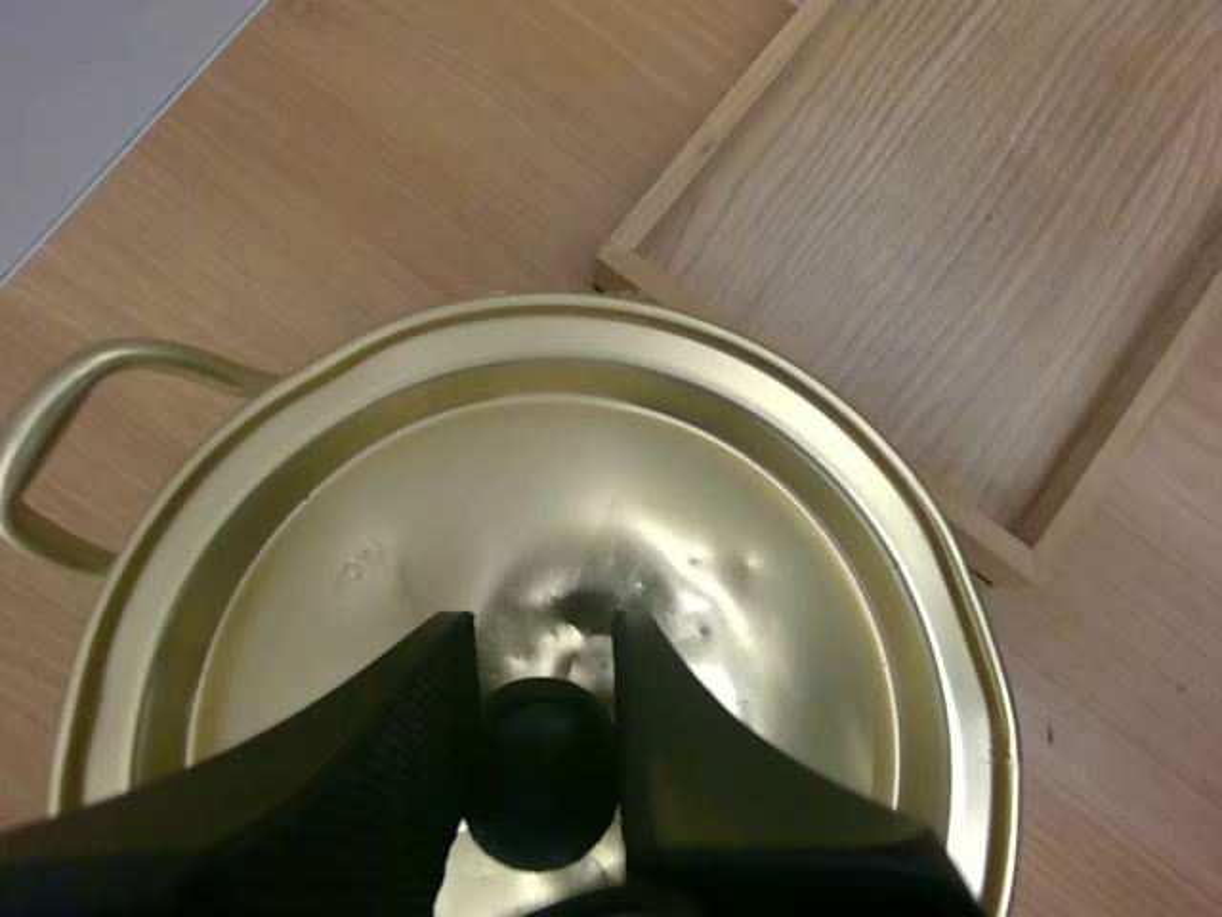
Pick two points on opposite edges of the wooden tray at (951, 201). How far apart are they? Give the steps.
Physical span ≈ 15.6 cm
Opposite edges: (773, 42), (1186, 354)
Span in the image = √((1186 - 773)² + (354 - 42)²) = 518 px
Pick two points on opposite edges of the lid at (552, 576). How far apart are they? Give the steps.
Physical span ≈ 15.6 cm
Opposite edges: (137, 530), (986, 625)
Span in the image = √((986 - 137)² + (625 - 530)²) = 854 px
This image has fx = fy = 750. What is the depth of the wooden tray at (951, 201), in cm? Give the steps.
Depth = focal length × physical span / span in the image = 750 × 15.6 / 518 = 22.6 cm
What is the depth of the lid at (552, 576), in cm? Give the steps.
Depth = focal length × physical span / span in the image = 750 × 15.6 / 854 = 13.7 cm
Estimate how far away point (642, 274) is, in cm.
21.4
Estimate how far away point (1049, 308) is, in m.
0.236
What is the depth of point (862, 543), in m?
0.142
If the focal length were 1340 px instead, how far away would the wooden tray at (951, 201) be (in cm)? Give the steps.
Depth = focal length × physical span / span in the image = 1340 × 15.6 / 518 = 40.4 cm
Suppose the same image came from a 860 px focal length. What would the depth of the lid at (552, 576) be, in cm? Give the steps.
Depth = focal length × physical span / span in the image = 860 × 15.6 / 854 = 15.7 cm
